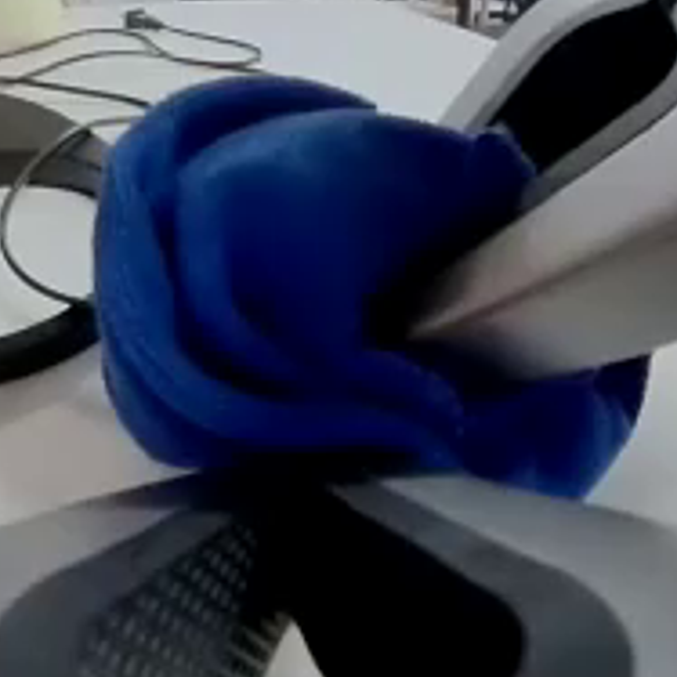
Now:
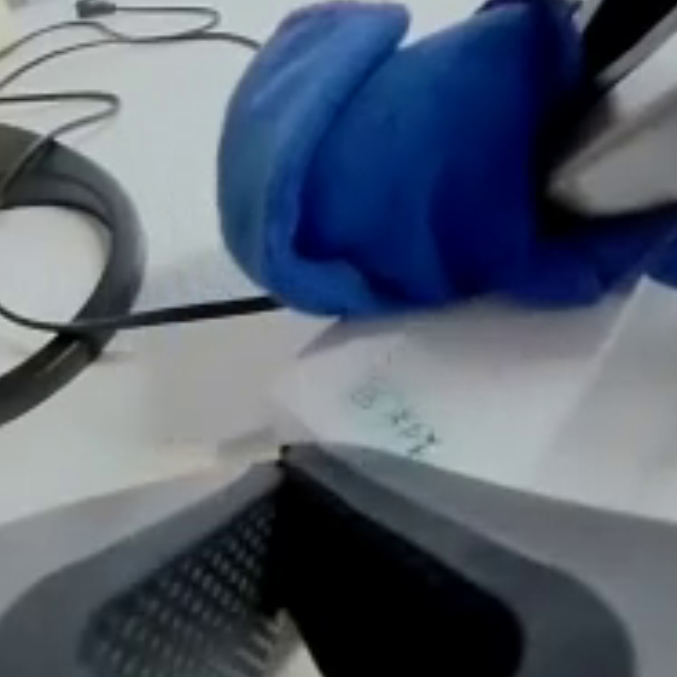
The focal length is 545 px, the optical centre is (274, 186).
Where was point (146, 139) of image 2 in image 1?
hidden
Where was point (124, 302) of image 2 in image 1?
hidden
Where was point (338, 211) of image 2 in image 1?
moved
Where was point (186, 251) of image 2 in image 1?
hidden
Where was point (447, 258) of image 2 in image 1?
moved
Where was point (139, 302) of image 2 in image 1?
hidden
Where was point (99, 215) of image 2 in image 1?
hidden
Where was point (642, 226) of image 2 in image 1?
moved
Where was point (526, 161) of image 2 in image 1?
moved
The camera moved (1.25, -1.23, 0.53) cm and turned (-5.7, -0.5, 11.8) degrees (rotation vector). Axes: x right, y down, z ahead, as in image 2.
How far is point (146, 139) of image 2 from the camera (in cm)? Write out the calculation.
Match in image 1: hidden, so can't triangulate
Depth by eye: about 28.7 cm
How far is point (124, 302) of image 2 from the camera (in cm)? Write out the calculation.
Match in image 1: hidden, so can't triangulate
Depth by eye: about 18.1 cm
